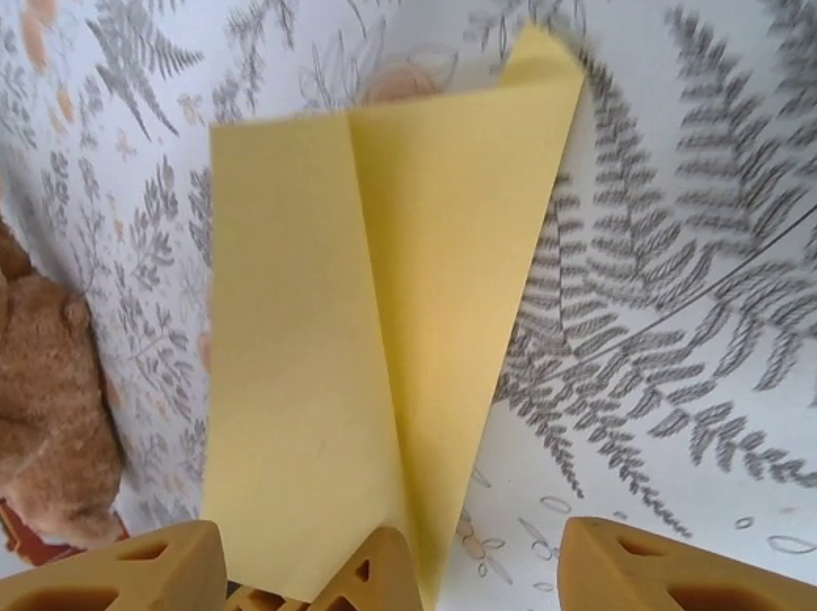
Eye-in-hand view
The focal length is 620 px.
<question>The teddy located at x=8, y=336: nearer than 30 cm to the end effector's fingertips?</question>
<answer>No.</answer>
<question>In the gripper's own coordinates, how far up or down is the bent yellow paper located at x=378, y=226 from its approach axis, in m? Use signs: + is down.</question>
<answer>-0.023</answer>
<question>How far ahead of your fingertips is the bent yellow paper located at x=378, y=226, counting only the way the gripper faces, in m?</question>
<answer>0.089</answer>
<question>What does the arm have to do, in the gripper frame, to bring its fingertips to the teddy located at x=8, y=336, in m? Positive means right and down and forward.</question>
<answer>-0.256, 0.116, 0.298</answer>
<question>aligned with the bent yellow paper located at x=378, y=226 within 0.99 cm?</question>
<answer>No.</answer>
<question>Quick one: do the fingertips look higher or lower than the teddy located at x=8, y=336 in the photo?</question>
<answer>Lower.</answer>
